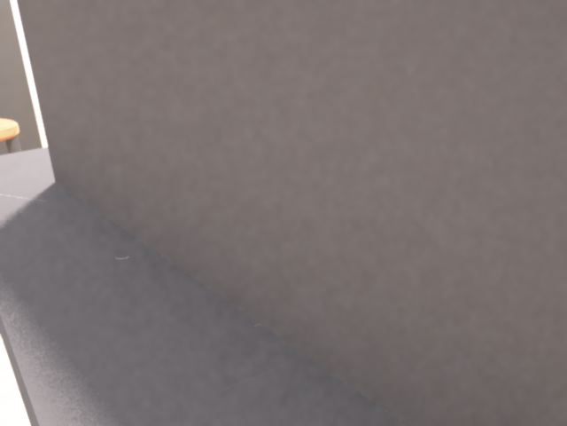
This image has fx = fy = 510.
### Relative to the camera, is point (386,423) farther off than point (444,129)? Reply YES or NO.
YES.

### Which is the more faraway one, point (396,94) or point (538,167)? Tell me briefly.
In this photo, of point (396,94) and point (538,167), the more distant one is point (396,94).

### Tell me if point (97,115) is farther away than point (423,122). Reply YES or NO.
YES.

